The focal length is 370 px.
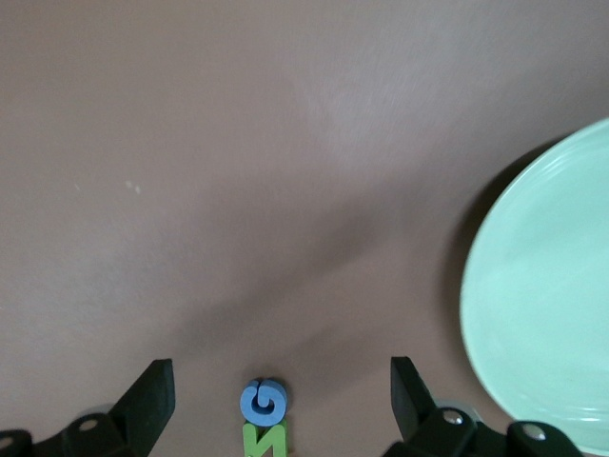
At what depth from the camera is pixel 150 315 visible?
9.68 inches

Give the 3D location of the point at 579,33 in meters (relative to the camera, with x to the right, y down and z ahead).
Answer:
(0.147, -0.105, 0.196)

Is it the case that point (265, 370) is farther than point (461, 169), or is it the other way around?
point (265, 370)

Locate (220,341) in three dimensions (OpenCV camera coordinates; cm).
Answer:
(-5.8, 7.4, 24.6)

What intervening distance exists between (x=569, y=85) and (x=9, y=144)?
0.335 m

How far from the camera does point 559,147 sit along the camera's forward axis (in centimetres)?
18.7

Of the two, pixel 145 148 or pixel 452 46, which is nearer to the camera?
pixel 452 46

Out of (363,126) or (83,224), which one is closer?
(363,126)

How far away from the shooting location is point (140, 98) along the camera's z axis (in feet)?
0.721

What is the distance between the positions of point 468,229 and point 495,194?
0.083 ft

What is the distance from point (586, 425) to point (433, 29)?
0.252 m

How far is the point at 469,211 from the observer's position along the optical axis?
0.218 m

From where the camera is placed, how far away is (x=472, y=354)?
207 mm

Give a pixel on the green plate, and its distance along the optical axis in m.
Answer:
(551, 314), 0.223 m

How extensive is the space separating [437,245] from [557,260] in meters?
0.071

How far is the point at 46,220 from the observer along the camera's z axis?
239mm

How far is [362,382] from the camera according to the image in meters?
0.243

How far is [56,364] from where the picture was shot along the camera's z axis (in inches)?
10.19
